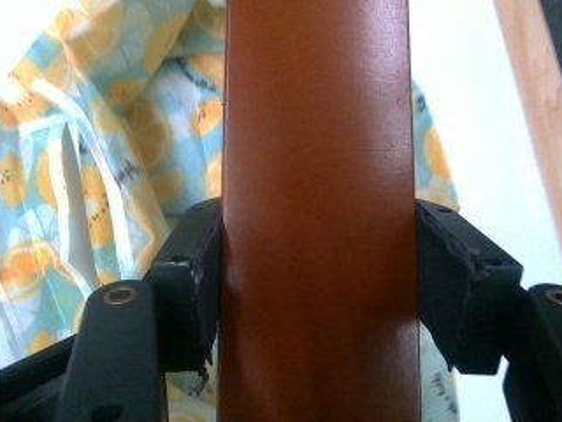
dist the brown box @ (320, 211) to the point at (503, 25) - 13.7 inches.
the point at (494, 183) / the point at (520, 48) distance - 5.9 inches.
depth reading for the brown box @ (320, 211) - 3.4 inches.
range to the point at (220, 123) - 9.8 inches.
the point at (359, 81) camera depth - 3.6 inches.
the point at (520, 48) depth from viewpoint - 14.1 inches.
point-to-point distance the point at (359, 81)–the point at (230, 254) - 2.0 inches.
